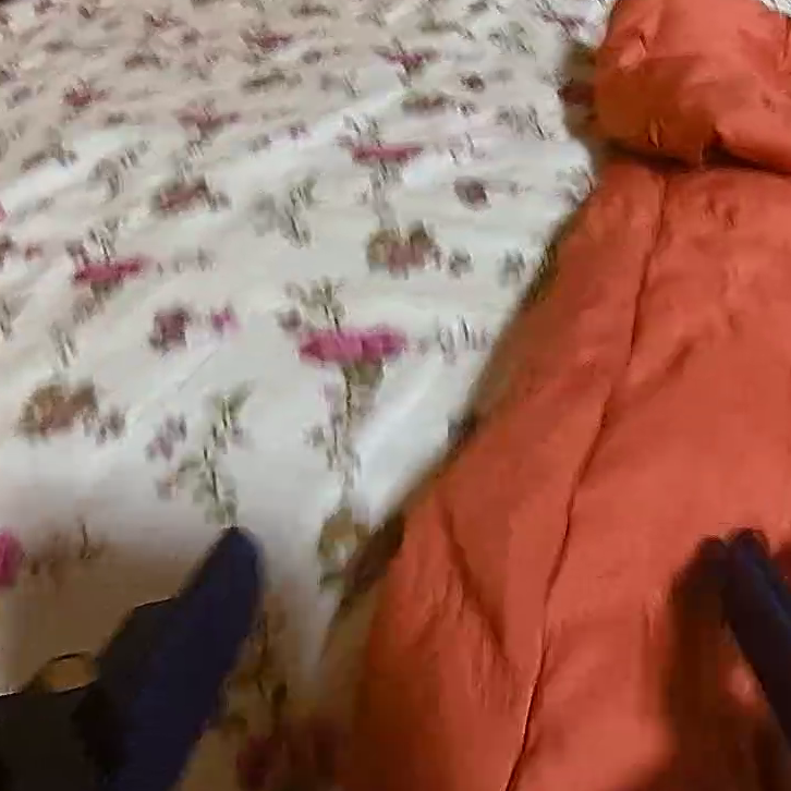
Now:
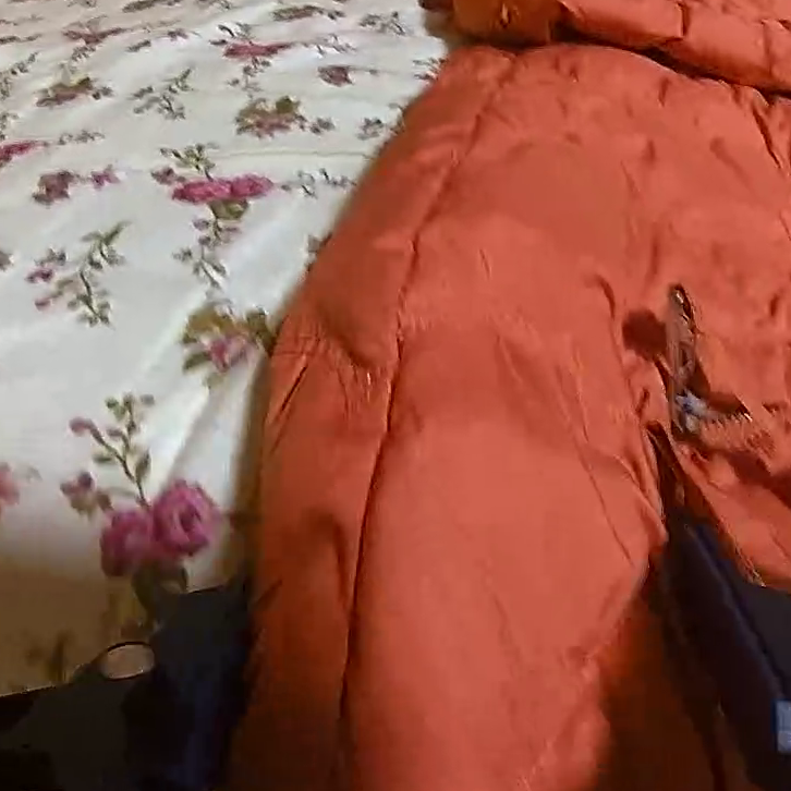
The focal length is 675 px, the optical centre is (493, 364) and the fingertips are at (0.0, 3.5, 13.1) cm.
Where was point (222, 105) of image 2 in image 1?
[351, 228]
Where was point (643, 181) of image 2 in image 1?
out of view
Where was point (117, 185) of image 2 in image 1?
[238, 332]
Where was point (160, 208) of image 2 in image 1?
[287, 368]
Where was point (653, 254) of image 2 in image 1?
out of view
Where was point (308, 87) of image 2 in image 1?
[443, 208]
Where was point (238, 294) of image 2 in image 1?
[374, 494]
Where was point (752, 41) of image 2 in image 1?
out of view
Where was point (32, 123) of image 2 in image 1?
[144, 234]
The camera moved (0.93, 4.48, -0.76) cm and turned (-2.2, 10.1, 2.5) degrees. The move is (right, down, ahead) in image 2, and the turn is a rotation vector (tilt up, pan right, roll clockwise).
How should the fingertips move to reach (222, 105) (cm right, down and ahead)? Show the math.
Same point in image 1: (351, 228)
Lens distortion: too large to triangulate
Depth ≈ 23.0 cm
Right of the camera ≈ -10.4 cm
Down from the camera ≈ -9.9 cm
From the fingertips = (right, down, depth) − fingertips = (-10.4, -9.9, 23.0) − (0.0, 3.5, 13.1) = (-10.4, -13.4, 9.9) cm
Would closing now pinch that exact spot? no
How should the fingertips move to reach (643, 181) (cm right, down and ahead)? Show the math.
Same point in image 1: out of view, so can't triangulate
Depth ≈ 19.2 cm
Right of the camera ≈ 4.5 cm
Down from the camera ≈ -5.4 cm
From the fingertips = (right, down, depth) − fingertips = (4.5, -5.4, 19.2) − (0.0, 3.5, 13.1) = (4.5, -8.9, 6.1) cm
Would closing now pinch that exact spot? no
